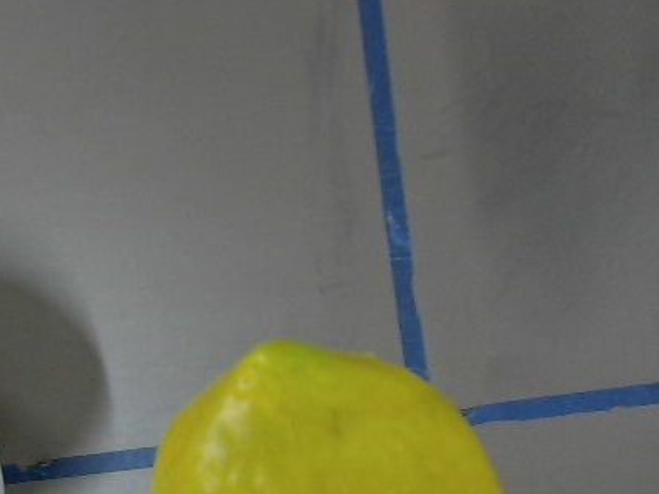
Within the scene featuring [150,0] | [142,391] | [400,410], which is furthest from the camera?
[142,391]

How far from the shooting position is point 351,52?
329mm

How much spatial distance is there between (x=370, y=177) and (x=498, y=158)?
0.180 ft

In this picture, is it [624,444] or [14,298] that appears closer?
[14,298]

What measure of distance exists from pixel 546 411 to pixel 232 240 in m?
0.161

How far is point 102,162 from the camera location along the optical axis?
0.330 meters

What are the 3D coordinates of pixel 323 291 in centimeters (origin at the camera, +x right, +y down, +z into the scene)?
(-0.3, 2.0, 34.3)

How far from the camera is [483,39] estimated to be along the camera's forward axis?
1.088 ft

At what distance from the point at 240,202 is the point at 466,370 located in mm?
126

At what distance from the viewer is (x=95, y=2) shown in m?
0.321

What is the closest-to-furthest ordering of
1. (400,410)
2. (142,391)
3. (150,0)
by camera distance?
(400,410) < (150,0) < (142,391)

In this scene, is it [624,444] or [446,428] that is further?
[624,444]

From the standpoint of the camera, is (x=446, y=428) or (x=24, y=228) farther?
(x=24, y=228)

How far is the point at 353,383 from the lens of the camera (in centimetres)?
12.8

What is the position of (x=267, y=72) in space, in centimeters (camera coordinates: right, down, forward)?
(-2.7, -7.4, 32.9)

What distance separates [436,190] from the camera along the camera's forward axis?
1.114 ft

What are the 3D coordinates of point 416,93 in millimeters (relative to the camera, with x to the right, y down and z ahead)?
(37, -65, 333)

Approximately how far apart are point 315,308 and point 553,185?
11.5 cm

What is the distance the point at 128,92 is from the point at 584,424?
251 mm

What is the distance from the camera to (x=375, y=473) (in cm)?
11.9

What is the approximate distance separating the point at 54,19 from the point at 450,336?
0.721 feet

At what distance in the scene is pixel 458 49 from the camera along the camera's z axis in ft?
1.088

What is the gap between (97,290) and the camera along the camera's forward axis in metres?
0.338
